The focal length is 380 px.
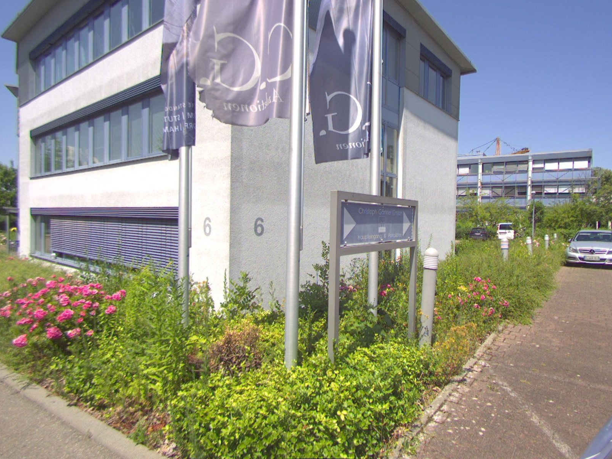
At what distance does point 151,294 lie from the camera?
10.1 metres

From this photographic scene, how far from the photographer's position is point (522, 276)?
22.3 ft

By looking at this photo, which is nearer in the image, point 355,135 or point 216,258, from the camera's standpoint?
point 355,135

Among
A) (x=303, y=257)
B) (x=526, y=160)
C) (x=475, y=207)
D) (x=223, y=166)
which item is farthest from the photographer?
(x=526, y=160)

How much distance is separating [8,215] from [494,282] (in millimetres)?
24130

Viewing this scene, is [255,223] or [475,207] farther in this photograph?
[475,207]

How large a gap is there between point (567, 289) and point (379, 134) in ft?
23.5

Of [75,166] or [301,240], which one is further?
[75,166]

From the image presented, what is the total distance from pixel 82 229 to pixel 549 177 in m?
49.6

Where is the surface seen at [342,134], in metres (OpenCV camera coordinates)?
(0.45, -1.10, 4.52)

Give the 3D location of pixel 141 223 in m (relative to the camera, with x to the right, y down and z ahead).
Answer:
(-4.51, -0.16, 10.63)

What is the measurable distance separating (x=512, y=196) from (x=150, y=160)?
1922 inches

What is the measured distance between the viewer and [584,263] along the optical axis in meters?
14.8

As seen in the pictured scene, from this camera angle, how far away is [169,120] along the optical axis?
407 centimetres

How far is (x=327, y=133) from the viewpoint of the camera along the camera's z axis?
455 centimetres

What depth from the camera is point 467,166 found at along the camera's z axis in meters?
51.4

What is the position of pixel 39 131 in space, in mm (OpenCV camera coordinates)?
(-10989, -3881, 16106)

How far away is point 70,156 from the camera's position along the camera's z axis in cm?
1474

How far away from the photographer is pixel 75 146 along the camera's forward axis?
13.8 metres

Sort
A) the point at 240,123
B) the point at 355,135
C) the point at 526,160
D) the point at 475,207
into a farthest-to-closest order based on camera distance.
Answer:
the point at 526,160 → the point at 475,207 → the point at 355,135 → the point at 240,123

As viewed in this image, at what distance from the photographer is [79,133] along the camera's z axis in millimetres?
13710

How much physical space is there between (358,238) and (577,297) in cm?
686

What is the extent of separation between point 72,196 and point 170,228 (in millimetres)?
6423
